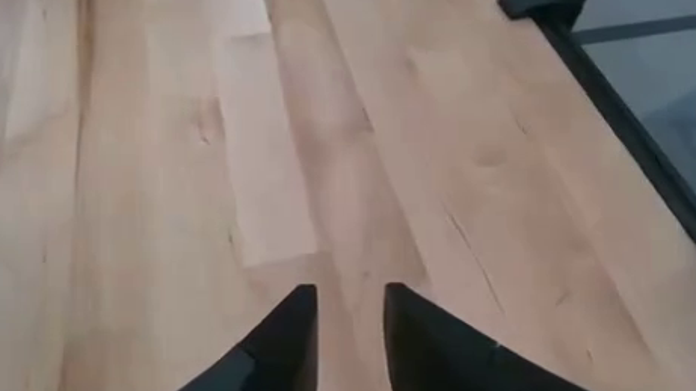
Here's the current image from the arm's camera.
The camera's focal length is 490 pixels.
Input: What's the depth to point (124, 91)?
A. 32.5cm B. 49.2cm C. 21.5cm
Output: A. 32.5cm
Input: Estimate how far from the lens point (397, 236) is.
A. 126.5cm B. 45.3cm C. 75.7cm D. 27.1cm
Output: D. 27.1cm
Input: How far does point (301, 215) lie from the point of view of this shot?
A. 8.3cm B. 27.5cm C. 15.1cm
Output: B. 27.5cm
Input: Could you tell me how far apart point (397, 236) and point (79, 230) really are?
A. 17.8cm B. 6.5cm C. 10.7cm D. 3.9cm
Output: A. 17.8cm
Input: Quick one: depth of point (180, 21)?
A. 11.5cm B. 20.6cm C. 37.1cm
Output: C. 37.1cm
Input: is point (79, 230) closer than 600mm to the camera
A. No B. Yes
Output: B. Yes
